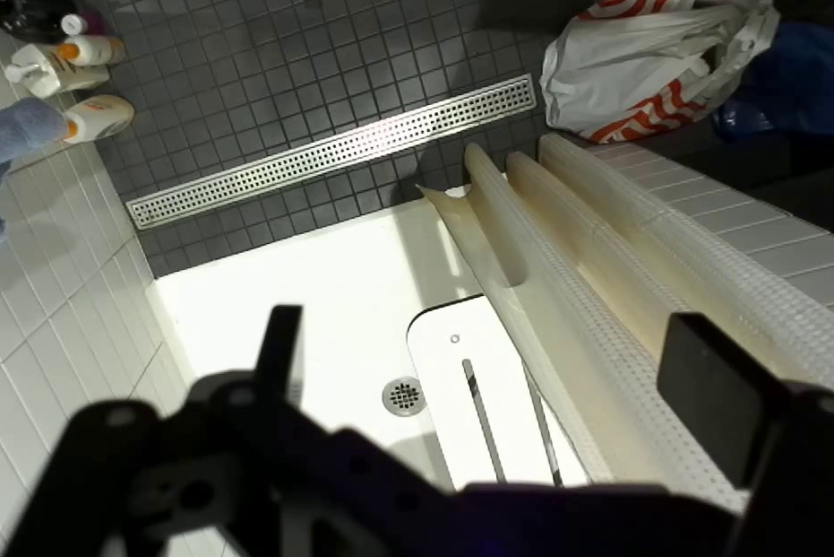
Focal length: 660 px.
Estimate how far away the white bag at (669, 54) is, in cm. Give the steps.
True size: about 49.7 cm
Edges: (541, 88), (776, 27)
Size in pixels = sqrt((776 - 541)^2 + (88 - 27)^2) = 243 px
Depth = focal length * true size / size in pixels = 660 * 49.7 / 243 = 135.0 cm
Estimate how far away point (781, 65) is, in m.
1.383
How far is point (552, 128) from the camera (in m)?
1.578
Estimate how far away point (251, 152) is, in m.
1.608
